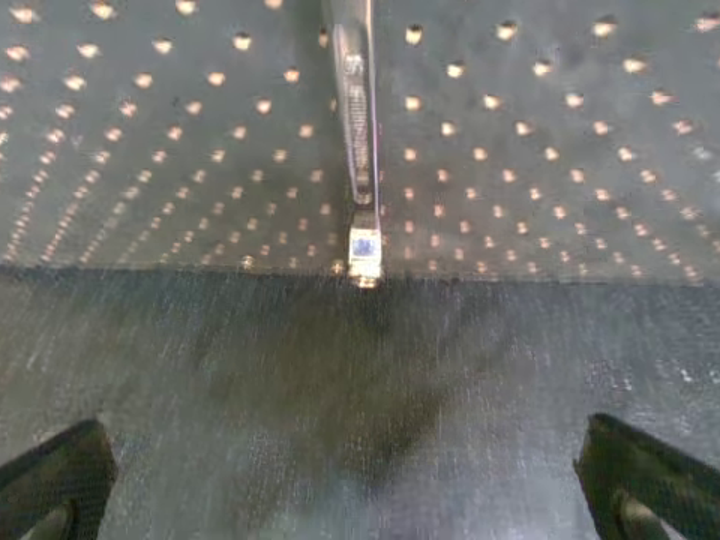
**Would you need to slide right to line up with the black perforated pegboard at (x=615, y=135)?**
yes

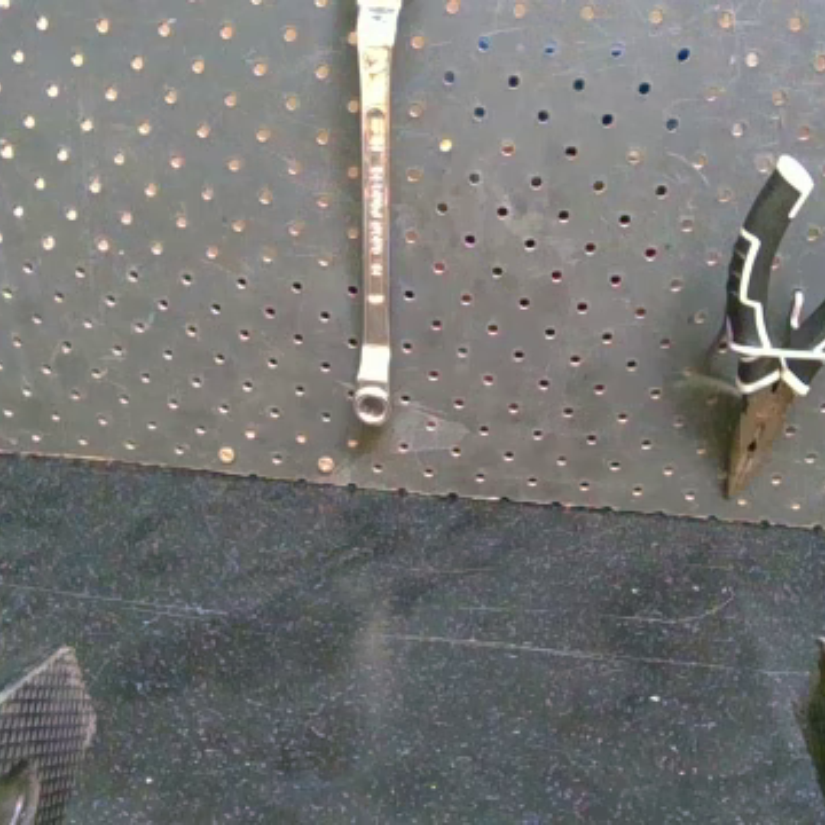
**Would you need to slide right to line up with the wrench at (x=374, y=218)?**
no

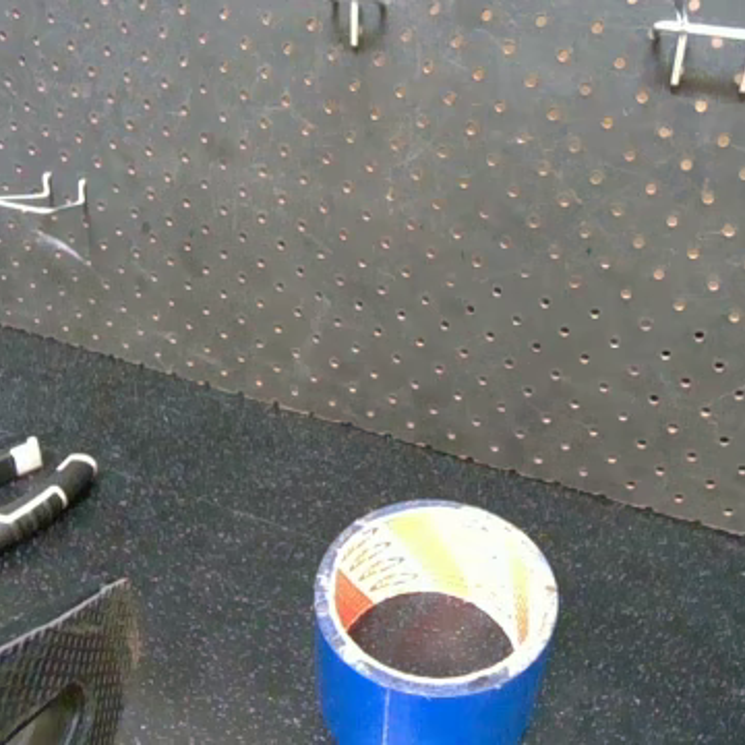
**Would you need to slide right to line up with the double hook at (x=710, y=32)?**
yes

